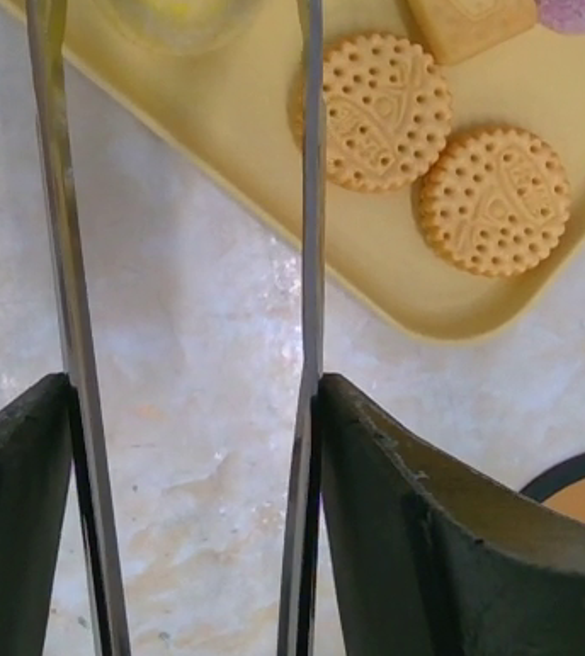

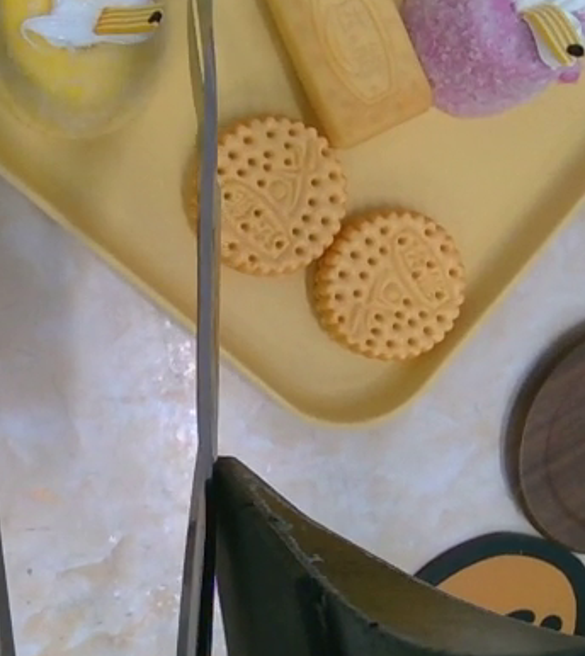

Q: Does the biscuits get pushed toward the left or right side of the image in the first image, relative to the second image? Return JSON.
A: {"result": "right"}
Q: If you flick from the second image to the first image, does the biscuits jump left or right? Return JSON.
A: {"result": "right"}
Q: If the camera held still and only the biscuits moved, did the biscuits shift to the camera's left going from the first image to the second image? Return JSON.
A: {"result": "yes"}
